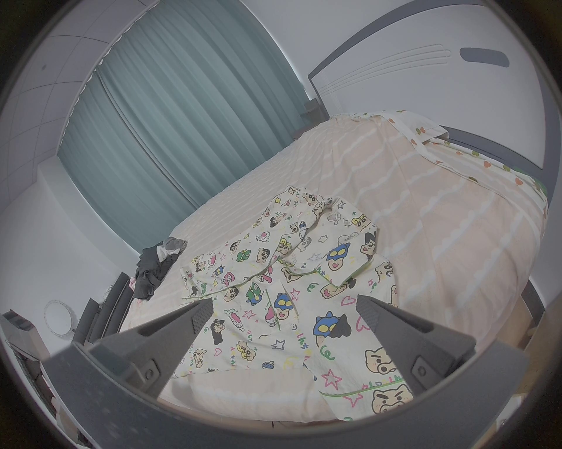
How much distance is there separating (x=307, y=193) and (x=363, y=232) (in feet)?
0.737

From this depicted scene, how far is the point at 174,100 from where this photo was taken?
1.063m

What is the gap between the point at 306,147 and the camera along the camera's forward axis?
2.311ft

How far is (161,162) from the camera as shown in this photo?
139.0 cm

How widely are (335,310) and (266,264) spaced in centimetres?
19.8

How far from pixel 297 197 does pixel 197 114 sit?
5.035ft

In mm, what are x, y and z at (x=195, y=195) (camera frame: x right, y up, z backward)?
(-1022, 352, -1678)

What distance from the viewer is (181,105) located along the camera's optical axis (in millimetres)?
1108

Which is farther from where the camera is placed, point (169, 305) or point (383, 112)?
point (169, 305)

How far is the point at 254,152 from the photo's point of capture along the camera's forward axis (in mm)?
1516

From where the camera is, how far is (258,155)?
1.540m

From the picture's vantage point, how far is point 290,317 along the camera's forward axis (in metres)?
0.233

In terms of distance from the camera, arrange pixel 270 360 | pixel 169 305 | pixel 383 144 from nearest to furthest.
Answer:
pixel 270 360, pixel 383 144, pixel 169 305

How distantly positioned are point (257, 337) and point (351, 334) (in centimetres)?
16.5

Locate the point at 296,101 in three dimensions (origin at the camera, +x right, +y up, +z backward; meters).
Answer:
(0.167, 1.292, -1.314)

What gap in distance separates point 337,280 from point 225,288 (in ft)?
0.931

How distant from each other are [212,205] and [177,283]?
0.738 metres

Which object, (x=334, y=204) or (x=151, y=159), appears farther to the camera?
(x=151, y=159)

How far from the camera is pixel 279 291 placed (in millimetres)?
284

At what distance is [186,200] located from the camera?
1688mm

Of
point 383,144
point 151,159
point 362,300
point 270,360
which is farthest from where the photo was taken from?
point 151,159

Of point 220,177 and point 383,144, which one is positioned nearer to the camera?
point 383,144

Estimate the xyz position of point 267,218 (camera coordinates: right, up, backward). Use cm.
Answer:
(-4.2, 2.2, -50.2)
